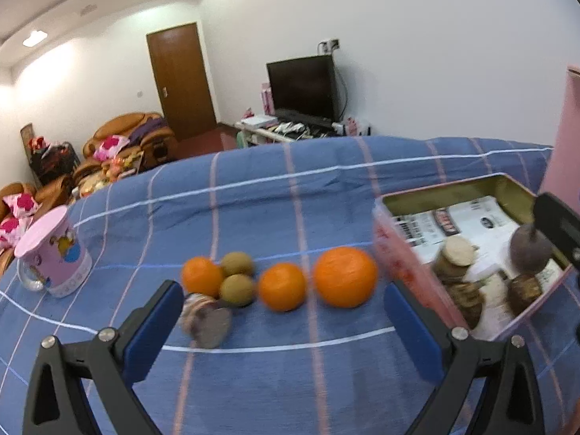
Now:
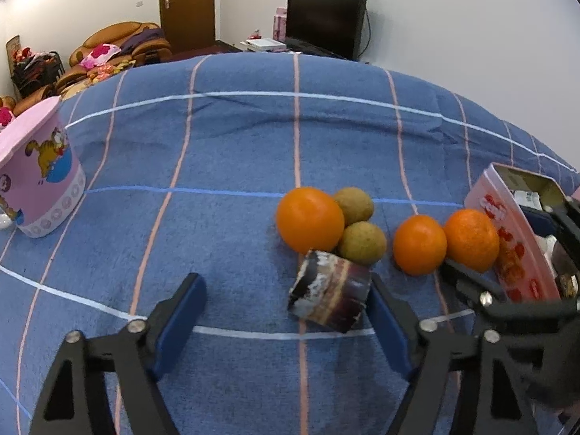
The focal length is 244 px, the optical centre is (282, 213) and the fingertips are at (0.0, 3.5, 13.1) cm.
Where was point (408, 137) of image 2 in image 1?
[307, 197]
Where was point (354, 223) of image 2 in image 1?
[229, 276]
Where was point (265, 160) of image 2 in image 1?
[195, 240]
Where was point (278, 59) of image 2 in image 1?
[201, 164]
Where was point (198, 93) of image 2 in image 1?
[153, 199]
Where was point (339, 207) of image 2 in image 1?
[219, 267]
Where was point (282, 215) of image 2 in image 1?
[183, 276]
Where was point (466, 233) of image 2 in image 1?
[324, 270]
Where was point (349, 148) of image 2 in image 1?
[252, 221]
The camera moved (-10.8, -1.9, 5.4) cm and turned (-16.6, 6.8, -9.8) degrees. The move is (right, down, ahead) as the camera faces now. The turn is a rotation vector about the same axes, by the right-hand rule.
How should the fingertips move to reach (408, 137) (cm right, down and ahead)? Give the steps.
Same point in image 1: (307, 197)
Lens distortion: too large to triangulate
Depth ≈ 18.6 cm
Right of the camera ≈ 11.2 cm
Down from the camera ≈ -6.7 cm
From the fingertips = (right, down, depth) - fingertips = (11.2, -6.7, 18.6) - (0.0, 3.5, 13.1) = (11.2, -10.2, 5.5) cm
Between the fingers? no
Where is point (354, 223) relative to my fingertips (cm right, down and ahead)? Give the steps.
Same point in image 1: (229, 276)
Lens distortion: small
Corrected for the turn = (229, 276) rotated by (16.6, -6.8, 9.8) degrees = (195, 193)
Disparity in x = 195 - 354 = -159 px
Pixels from centre = 195 - 282 = -87 px
Depth = (focal length · move right - pixels from centre · move ahead) / disparity = (244 · (-10.8) - (-87) · 5.4) / (-159) = (-2635.2 - (-469.8)) / (-159) = -2165.4 / (-159) = 13.6 cm
Right of the camera ≈ 4.2 cm
Down from the camera ≈ 0.6 cm
From the fingertips = (right, down, depth) - fingertips = (4.2, 0.6, 13.6) - (0.0, 3.5, 13.1) = (4.2, -2.9, 0.5) cm
Between the fingers? no
